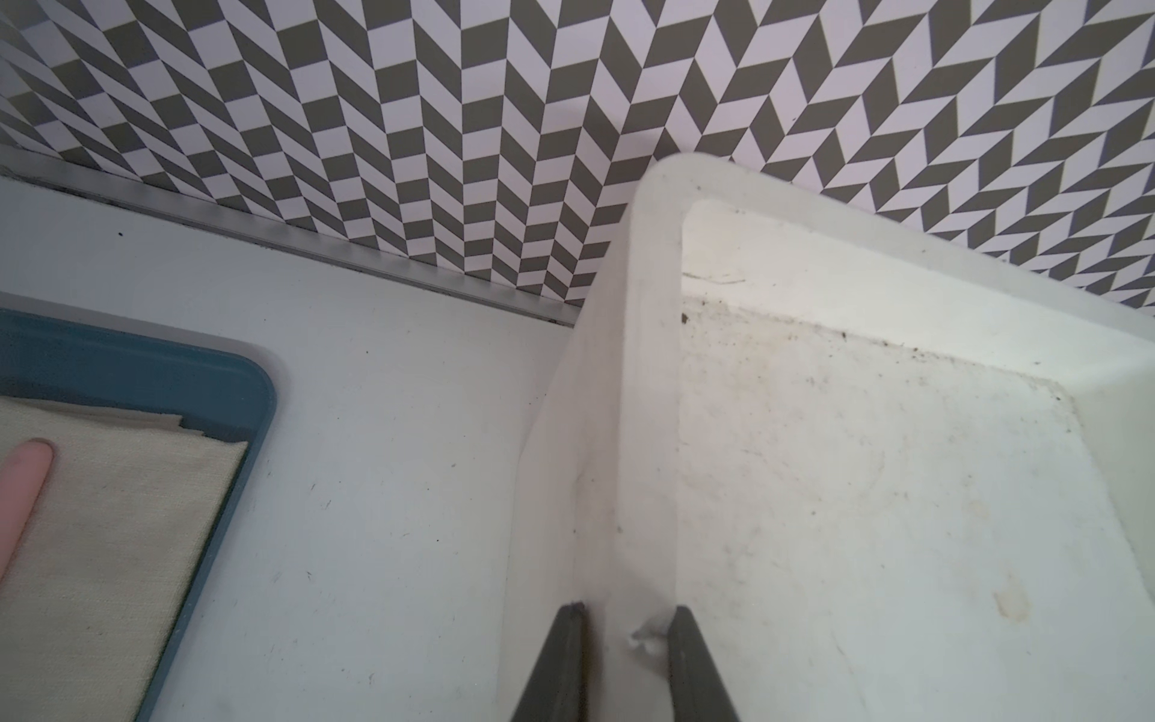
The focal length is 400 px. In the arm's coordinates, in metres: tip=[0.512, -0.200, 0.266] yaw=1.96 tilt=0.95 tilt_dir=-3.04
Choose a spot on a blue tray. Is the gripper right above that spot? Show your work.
Blue tray: pixel (156, 369)
Spot straight below the gripper: (608, 611)
Gap right in the image ~ -0.238 m
Gap up in the image ~ 0.129 m
Image right, in the arm's axes = (cos(yaw), sin(yaw)) = (cos(1.96), sin(1.96)) = (-0.379, 0.925)
Image up, in the arm's axes = (-sin(yaw), cos(yaw)) = (-0.925, -0.379)
Move = gap right * image right + gap up * image up = -0.238 * (-0.379, 0.925) + 0.129 * (-0.925, -0.379) = (-0.029, -0.269) m
New position = tip + move = (0.512, -0.200) + (-0.029, -0.269) = (0.483, -0.469) m
Distance to move = sqrt((-0.029)**2 + (-0.269)**2) = 0.271 m
Lined up (within 0.02 m)? 0.271 >= 0.02, so no
